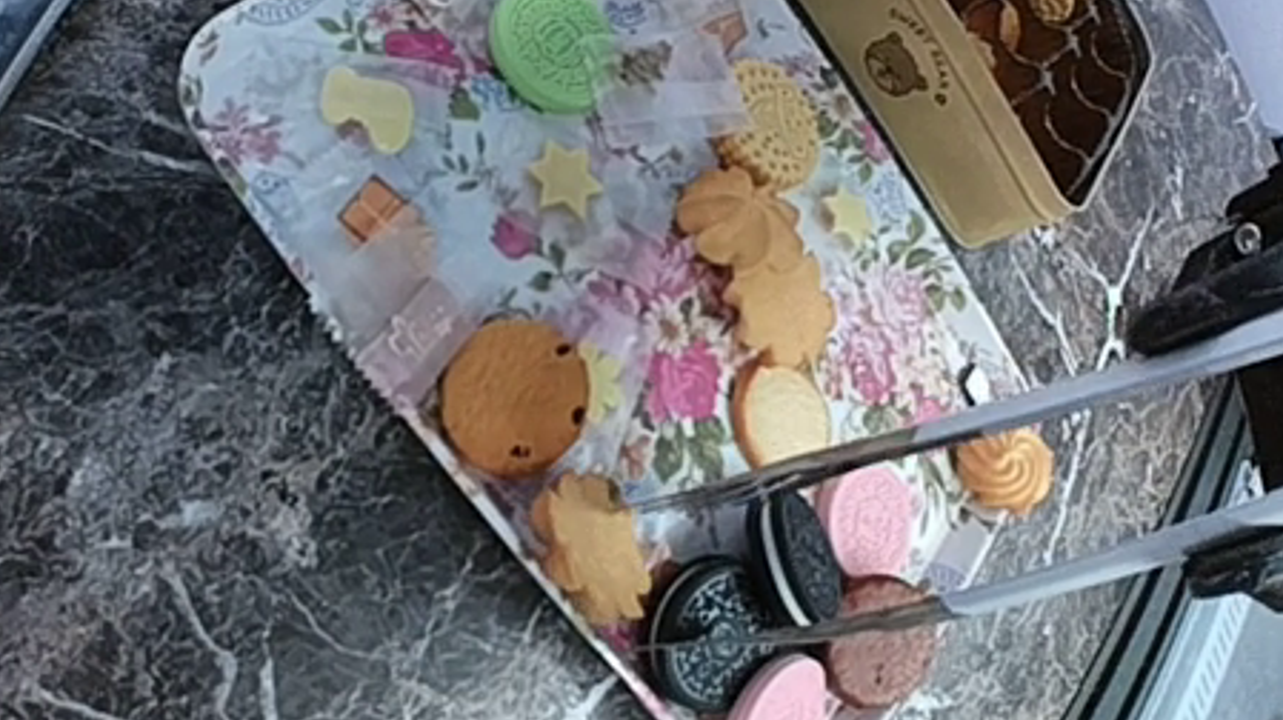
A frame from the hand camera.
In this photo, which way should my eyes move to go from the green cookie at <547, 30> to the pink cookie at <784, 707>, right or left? right
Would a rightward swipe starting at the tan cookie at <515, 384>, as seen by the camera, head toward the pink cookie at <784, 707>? yes
